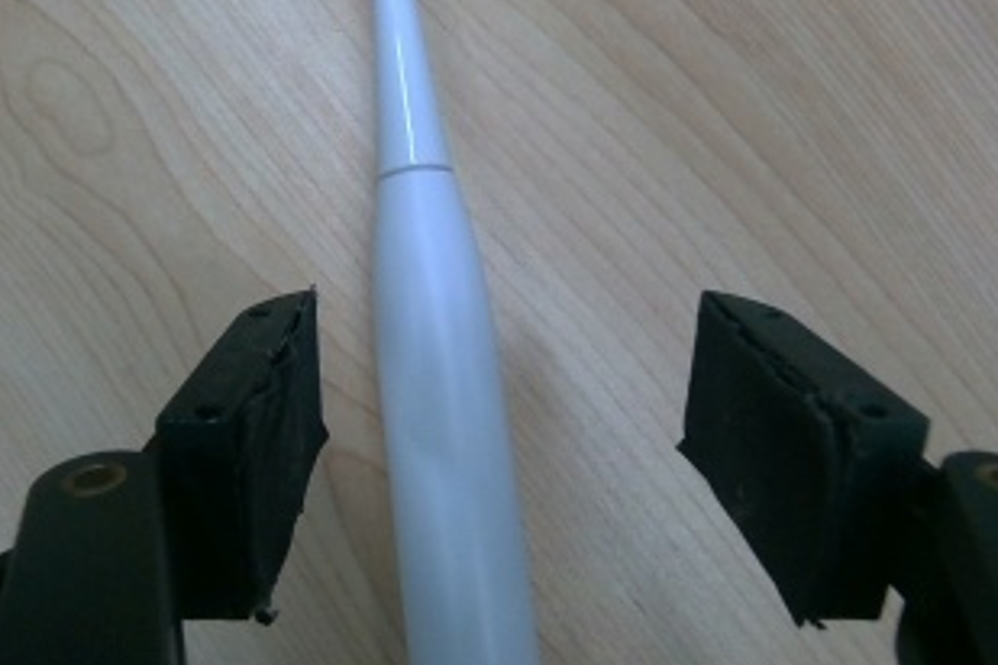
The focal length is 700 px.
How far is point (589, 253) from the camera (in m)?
0.161
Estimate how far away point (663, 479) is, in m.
0.157
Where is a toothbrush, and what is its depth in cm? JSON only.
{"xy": [460, 534], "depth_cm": 13.0}
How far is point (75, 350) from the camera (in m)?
0.149
